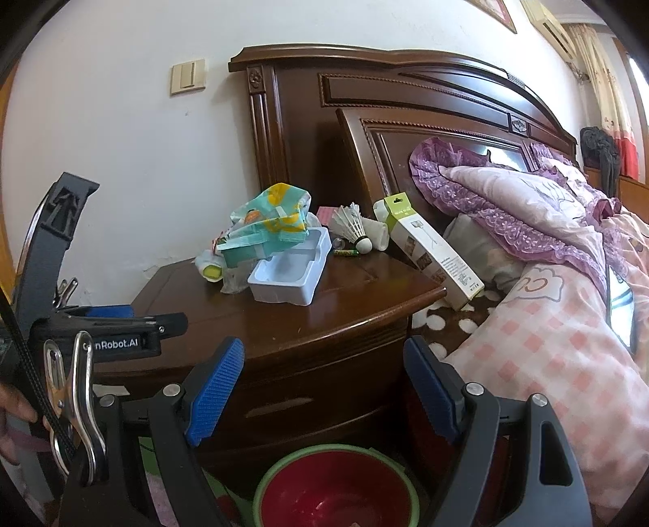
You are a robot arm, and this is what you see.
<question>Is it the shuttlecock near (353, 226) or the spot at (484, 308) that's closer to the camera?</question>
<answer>the spot at (484, 308)</answer>
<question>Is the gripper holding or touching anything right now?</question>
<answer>No, its jaws are open and nothing is between them.</answer>
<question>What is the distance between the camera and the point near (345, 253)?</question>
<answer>about 40.7 centimetres</answer>
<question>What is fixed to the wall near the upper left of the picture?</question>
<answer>A light switch</answer>
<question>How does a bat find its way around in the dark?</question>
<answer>Most bats use echolocation, making high-pitched calls and listening for the echoes.</answer>
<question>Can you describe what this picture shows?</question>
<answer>A gripper is in a bedroom, facing a dark wooden nightstand with small items on it, next to a bed with pink checked and purple ruffled bedding.</answer>
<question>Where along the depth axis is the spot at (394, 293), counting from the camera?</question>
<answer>about 28.0 centimetres</answer>
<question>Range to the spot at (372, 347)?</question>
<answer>about 29.9 centimetres</answer>
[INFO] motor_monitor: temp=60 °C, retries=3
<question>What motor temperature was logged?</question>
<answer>60 °C</answer>
